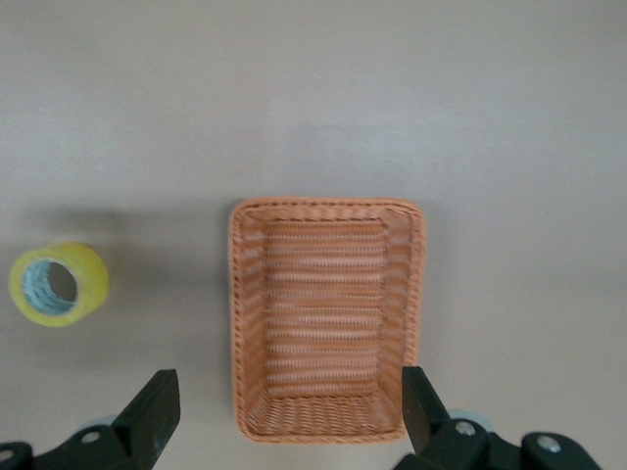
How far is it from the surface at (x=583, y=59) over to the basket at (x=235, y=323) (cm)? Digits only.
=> 57.9
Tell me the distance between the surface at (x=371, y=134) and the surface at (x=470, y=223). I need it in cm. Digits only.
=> 18.7
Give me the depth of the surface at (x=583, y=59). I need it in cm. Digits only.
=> 49.6
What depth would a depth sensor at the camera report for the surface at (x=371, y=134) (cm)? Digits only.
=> 51.4
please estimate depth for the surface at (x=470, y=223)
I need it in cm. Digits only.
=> 53.2
